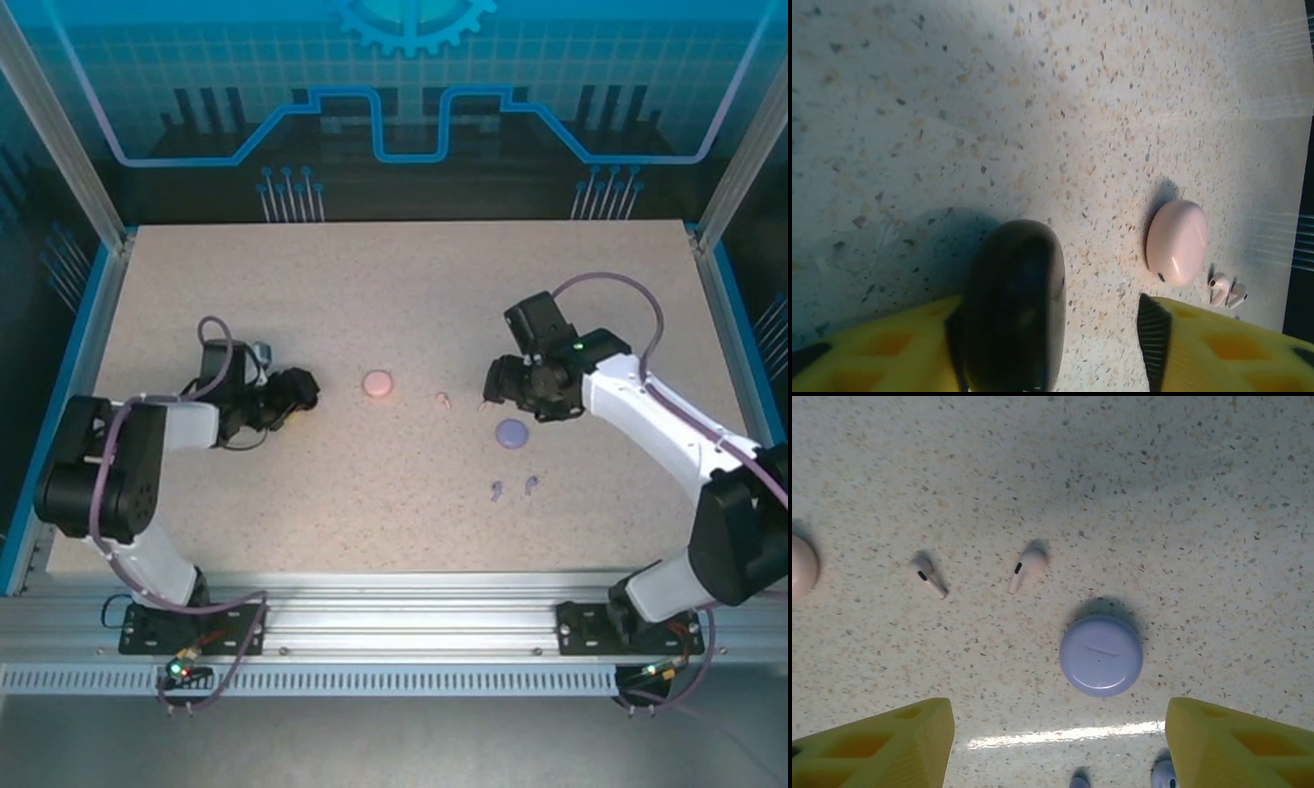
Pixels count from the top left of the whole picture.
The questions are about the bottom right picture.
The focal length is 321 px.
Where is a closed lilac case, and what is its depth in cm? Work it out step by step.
Pixel: (1101, 655)
Endpoints: (1063, 636), (1138, 674)
Span in pixels = sqrt((1138 - 1063)^2 + (674 - 636)^2) = 84 px
Real span ≈ 4.8 cm
Distance from the camera = focal length * real span / span in pixels = 321 * 4.8 / 84 = 18.3 cm
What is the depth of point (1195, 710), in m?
0.08
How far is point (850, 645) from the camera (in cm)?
24.0
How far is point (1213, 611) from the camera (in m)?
0.19
